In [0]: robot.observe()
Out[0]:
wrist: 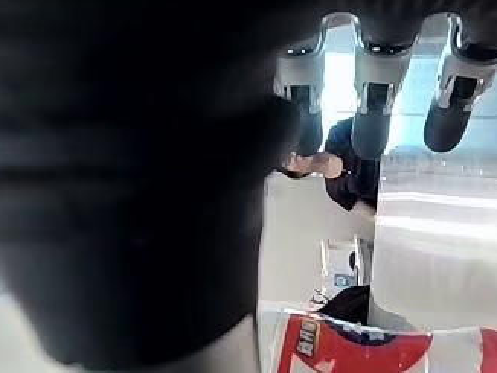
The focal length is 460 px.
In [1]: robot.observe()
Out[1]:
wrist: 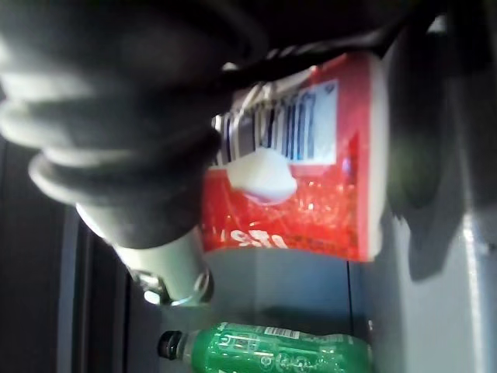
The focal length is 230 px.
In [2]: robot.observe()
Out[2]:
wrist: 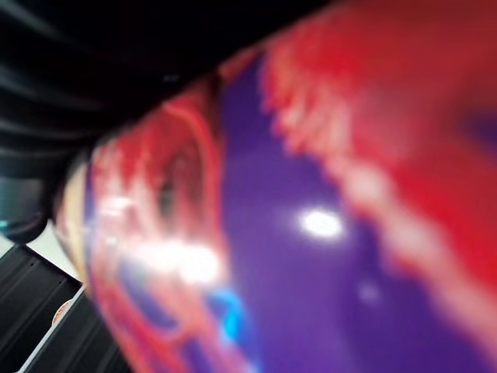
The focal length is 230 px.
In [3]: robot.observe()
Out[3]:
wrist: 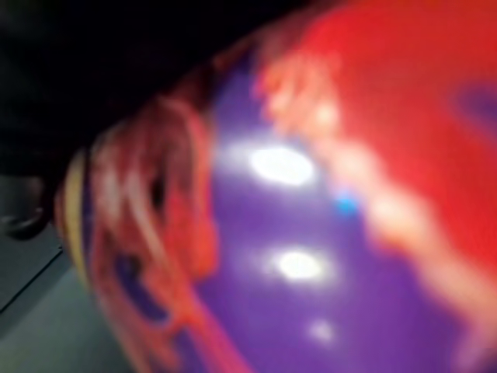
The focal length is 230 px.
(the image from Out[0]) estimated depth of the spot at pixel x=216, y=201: 5.8 centimetres
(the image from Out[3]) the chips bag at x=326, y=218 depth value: 3.9 centimetres
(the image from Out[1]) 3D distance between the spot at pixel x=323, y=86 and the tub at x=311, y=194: 3.3 centimetres
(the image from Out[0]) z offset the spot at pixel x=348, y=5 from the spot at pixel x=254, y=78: 3.4 centimetres
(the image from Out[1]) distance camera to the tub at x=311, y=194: 7.7 centimetres
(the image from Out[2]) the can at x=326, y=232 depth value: 4.0 centimetres
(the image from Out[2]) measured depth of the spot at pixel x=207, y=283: 4.9 centimetres
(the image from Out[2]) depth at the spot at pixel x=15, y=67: 4.9 centimetres
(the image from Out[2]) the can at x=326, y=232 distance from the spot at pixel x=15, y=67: 7.2 centimetres
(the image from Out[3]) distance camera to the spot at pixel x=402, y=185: 3.6 centimetres
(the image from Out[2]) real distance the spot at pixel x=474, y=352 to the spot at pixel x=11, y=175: 11.7 centimetres
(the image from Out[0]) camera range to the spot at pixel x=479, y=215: 22.7 centimetres
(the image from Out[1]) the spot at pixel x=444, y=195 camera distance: 7.7 centimetres
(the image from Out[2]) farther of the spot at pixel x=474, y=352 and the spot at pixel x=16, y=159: The spot at pixel x=16, y=159
